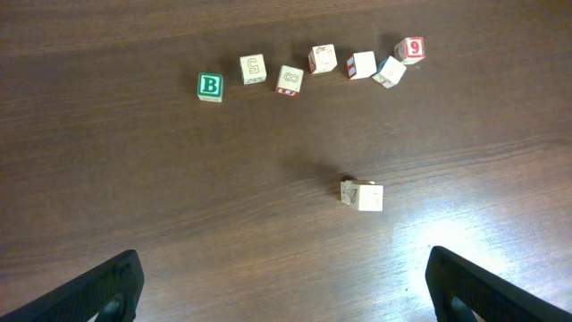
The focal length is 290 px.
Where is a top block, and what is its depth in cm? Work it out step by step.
Position in the image: (323, 59)
Endpoints: (320, 46), (324, 72)
Size in the image = √((324 - 320)² + (72 - 46)²) = 26 px
Real size ≈ 3.5 cm
Depth = focal length · real size / size in the image = 290 · 3.5 / 26 = 39.0 cm
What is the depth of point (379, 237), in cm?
44.3
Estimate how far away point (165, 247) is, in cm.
39.4
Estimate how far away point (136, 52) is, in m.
0.39
